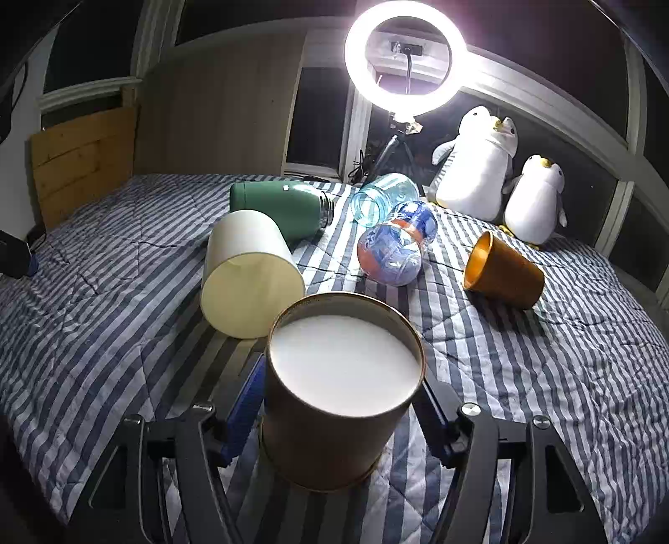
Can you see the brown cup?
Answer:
Yes.
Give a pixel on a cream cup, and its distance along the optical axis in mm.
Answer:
column 250, row 272, 156 millimetres
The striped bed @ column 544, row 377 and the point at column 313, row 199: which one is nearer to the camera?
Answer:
The striped bed @ column 544, row 377.
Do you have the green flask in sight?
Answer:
Yes.
